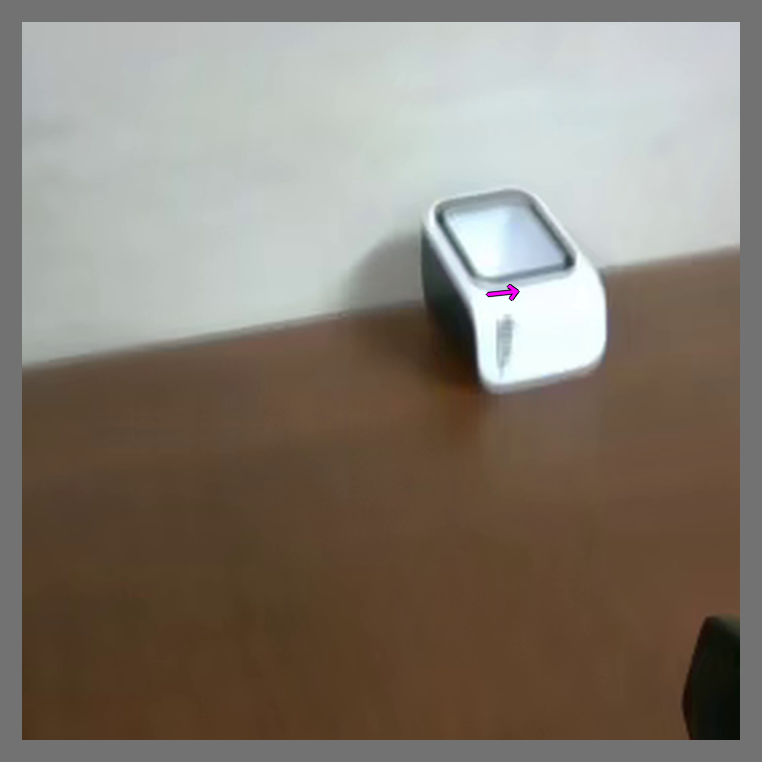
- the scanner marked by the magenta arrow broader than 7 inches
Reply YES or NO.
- NO
